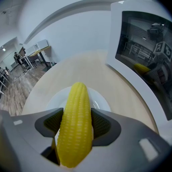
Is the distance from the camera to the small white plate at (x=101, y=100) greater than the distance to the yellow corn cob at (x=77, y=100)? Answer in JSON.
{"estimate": true}
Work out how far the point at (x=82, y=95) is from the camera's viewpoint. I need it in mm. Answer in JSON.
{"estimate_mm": 98}
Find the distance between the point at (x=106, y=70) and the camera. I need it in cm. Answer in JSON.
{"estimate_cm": 20.9}
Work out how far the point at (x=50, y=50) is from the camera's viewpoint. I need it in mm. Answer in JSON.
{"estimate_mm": 1189}
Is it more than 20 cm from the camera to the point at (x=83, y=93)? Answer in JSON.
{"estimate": false}
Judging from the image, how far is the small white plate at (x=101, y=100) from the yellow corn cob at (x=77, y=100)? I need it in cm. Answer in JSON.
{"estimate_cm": 6.5}
